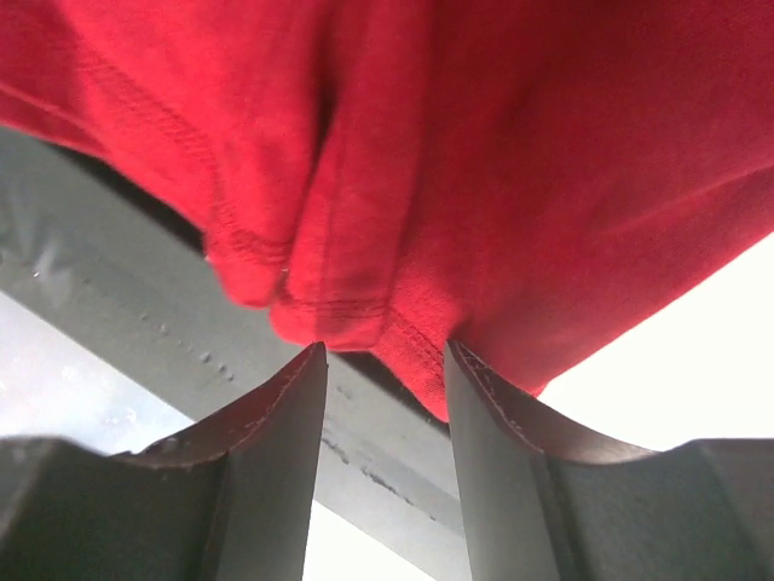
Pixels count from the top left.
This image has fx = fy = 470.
Prompt: Find the left/right offset of the red cloth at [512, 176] relative to the tips of the gripper. I need it in metres.
Response: right: 0.034 m

